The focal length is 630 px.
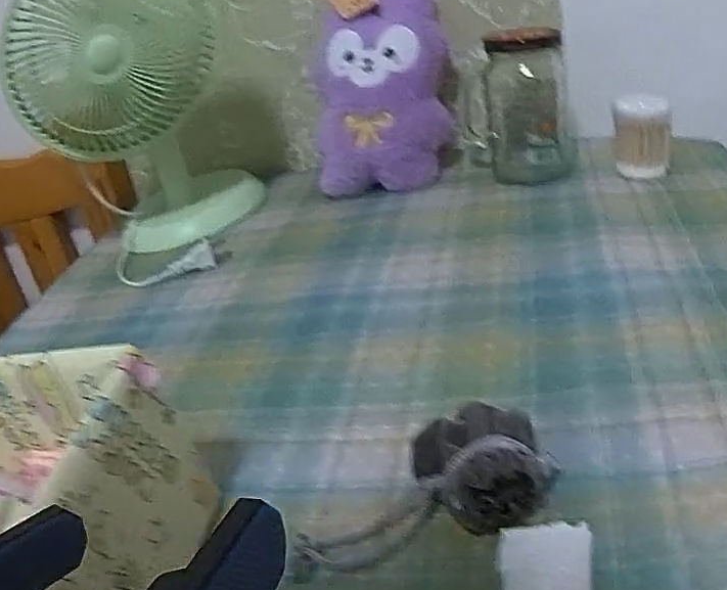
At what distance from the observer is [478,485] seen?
239mm

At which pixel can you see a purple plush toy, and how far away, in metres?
(381, 102), 0.584 metres

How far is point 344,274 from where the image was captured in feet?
1.606

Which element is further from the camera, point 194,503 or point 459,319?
point 459,319

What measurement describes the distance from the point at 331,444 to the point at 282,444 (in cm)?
2.9

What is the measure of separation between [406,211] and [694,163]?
29.1cm

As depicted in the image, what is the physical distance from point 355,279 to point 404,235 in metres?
0.075

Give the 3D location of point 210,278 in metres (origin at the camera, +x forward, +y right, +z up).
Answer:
(0.543, -0.136, 0.015)

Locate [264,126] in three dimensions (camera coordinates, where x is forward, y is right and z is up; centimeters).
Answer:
(73.1, -12.4, 19.9)

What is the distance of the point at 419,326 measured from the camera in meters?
0.404

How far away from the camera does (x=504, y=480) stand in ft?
0.782

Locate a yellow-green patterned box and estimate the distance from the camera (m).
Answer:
(12,440), 0.304 m

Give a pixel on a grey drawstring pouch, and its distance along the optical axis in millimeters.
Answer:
(486, 464), 240 millimeters

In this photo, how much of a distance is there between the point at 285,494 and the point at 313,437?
0.135 ft

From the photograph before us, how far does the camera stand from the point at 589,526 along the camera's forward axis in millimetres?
241

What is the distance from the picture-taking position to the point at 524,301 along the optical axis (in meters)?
0.404

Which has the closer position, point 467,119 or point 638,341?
point 638,341

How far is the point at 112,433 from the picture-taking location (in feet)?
0.763

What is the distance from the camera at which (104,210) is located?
0.789 metres

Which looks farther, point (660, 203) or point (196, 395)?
point (660, 203)
